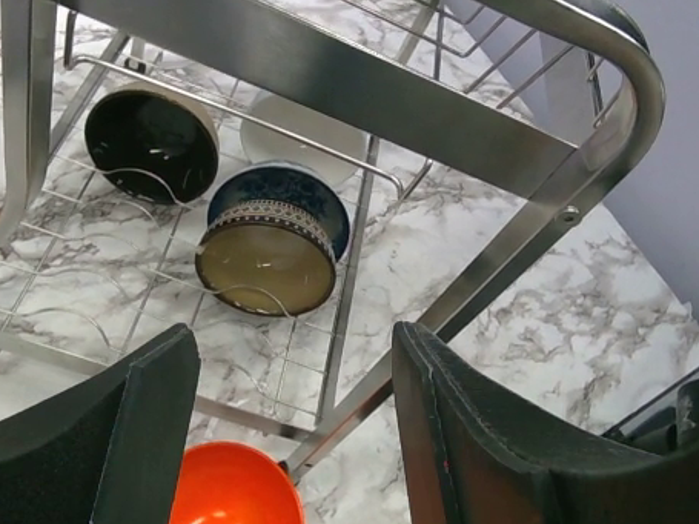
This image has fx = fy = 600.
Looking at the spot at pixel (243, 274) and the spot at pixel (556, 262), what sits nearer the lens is the spot at pixel (243, 274).
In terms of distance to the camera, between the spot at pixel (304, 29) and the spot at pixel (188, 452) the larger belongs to the spot at pixel (188, 452).
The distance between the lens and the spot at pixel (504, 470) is 62 mm.
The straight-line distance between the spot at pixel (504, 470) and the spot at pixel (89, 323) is 481 mm.
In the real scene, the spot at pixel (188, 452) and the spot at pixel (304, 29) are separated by 312 mm, point to point.
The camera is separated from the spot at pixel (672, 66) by 790 mm.
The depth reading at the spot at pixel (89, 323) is 484 mm.
